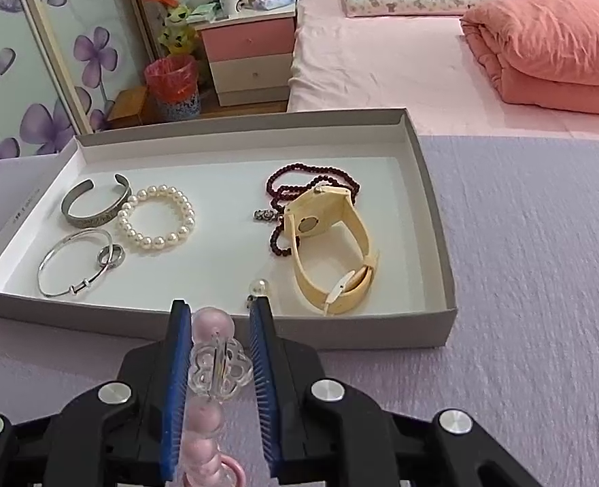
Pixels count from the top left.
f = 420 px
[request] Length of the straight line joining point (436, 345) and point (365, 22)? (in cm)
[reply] 152.6 centimeters.
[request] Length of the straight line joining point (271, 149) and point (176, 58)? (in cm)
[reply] 182.3 centimeters.
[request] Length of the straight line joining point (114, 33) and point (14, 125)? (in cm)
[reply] 83.7 centimeters.
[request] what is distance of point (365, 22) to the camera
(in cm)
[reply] 144.3 centimeters.
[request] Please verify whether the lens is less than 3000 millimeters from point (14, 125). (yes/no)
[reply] Yes.
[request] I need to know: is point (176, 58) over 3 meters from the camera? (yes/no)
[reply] No.
